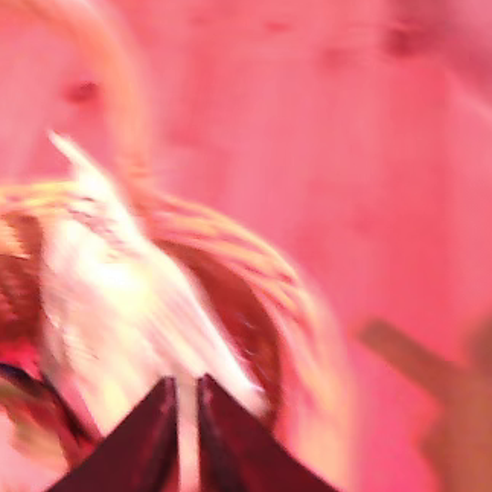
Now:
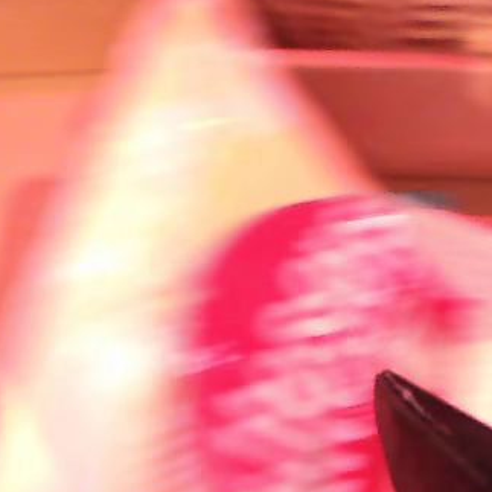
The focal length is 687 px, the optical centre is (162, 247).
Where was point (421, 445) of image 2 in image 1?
on the gripper
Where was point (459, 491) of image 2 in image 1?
on the gripper
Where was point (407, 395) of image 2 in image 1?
on the gripper
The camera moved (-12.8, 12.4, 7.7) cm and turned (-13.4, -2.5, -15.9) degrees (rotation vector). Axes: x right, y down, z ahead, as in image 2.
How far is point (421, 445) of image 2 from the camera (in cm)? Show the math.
Same point in image 1: it moves with the camera, so can't triangulate
Estimated depth ~ 11.0 cm
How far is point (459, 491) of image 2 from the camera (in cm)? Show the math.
Same point in image 1: it moves with the camera, so can't triangulate
Estimated depth ~ 10.0 cm
